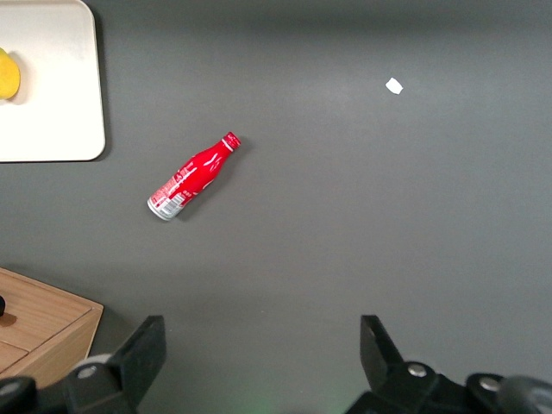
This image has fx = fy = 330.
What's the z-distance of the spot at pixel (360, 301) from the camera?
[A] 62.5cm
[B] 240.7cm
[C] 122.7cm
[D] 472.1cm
A
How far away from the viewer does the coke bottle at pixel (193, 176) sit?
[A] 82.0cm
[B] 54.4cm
B
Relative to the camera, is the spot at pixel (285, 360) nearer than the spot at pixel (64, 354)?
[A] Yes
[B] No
B
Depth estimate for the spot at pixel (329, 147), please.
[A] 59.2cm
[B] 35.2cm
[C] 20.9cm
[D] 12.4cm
A
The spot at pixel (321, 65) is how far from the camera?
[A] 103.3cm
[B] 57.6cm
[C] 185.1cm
B
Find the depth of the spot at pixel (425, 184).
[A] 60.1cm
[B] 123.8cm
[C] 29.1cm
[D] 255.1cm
A
